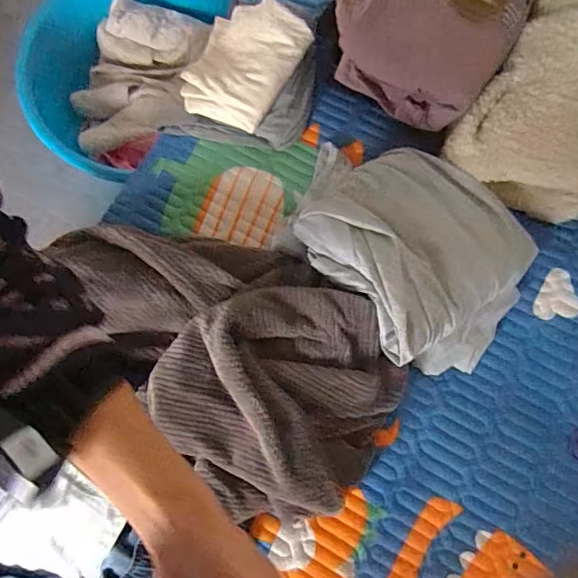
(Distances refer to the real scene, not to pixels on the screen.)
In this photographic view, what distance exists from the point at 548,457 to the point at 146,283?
1.634 feet

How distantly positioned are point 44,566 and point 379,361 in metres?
0.415

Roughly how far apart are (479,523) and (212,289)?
395mm

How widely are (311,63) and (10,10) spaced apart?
1172 mm

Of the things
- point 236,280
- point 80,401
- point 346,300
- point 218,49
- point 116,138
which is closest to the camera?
point 80,401

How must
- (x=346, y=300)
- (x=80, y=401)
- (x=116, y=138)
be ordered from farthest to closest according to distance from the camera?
(x=116, y=138) → (x=346, y=300) → (x=80, y=401)

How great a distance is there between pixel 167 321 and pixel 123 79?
87.4 centimetres

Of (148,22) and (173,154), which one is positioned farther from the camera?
(148,22)

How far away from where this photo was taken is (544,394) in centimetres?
58.7

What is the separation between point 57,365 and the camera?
0.297 meters

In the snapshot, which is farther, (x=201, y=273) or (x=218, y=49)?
(x=218, y=49)

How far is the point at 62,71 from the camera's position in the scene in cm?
122.6

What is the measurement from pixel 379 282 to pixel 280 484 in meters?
0.226

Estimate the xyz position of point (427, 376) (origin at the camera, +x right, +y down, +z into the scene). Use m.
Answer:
(0.165, 0.104, 0.595)

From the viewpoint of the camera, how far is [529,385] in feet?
1.942

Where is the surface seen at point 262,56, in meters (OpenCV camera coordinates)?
(-0.035, -0.306, 0.658)

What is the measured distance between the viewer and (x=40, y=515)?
51.3 centimetres

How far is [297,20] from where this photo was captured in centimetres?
64.8

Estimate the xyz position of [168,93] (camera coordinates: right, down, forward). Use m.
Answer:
(-0.286, -0.462, 1.186)

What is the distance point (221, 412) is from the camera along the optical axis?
0.512m

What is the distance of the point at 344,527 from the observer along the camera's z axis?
0.554m

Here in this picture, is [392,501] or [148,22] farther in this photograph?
[148,22]

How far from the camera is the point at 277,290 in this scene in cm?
52.4
